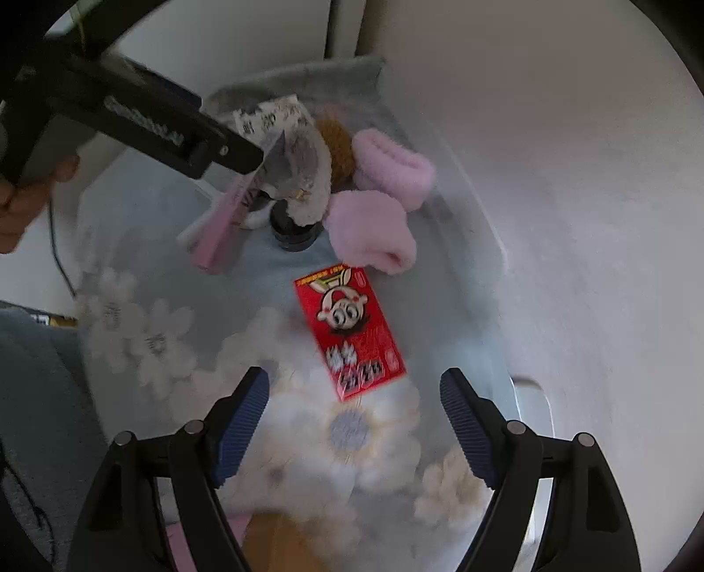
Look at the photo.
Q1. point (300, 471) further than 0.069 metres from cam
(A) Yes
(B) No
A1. (A) Yes

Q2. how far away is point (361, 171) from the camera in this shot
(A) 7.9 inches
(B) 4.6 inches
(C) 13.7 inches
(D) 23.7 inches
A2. (A) 7.9 inches

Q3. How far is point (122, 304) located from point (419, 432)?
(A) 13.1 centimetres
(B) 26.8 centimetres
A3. (B) 26.8 centimetres

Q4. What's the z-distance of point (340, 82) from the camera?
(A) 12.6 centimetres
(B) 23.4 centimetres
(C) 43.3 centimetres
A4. (B) 23.4 centimetres

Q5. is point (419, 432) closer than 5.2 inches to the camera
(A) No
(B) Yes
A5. (A) No

